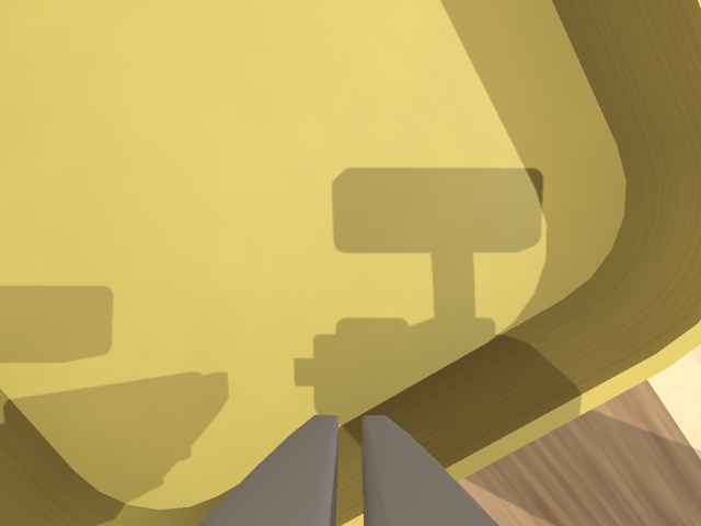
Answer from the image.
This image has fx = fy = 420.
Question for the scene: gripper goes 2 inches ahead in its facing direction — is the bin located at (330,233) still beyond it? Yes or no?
yes
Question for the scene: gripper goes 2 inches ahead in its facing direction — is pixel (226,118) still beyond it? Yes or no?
yes
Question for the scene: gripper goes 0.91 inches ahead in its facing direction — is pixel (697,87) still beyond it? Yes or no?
yes
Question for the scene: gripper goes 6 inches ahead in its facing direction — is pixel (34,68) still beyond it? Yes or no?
no
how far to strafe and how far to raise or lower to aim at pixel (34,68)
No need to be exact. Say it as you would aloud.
five inches to the left and four inches up
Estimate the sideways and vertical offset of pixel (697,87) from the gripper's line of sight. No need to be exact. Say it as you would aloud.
four inches to the right and four inches up
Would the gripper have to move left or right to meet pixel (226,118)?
left
